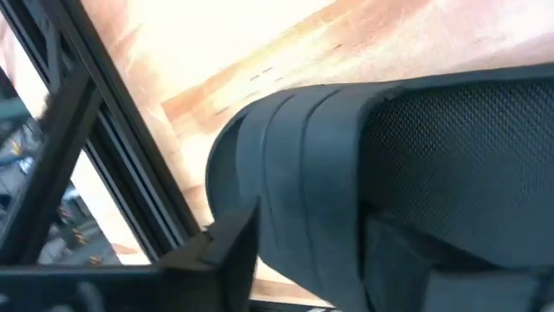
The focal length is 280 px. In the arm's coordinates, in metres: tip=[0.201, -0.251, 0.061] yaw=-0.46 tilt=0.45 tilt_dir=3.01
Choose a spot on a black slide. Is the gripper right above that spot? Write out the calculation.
Black slide: at (347, 165)
Going straight down, the gripper lands at: (305, 207)
Gap right in the picture ~ 0.014 m
Gap up in the picture ~ 0.023 m
Picture right, in the arm's axes = (cos(yaw), sin(yaw)) = (cos(-0.46), sin(-0.46)) = (0.896, -0.444)
Picture up, in the arm's axes = (-sin(yaw), cos(yaw)) = (0.444, 0.896)
Move = gap right * picture right + gap up * picture up = 0.014 * (0.896, -0.444) + 0.023 * (0.444, 0.896) = (0.023, 0.014) m
Goal = tip + move = (0.201, -0.251) + (0.023, 0.014) = (0.224, -0.237) m
Length of the move = sqrt(0.023**2 + 0.014**2) = 0.027 m
Lined up (within 0.02 m)? 0.027 >= 0.02, so no
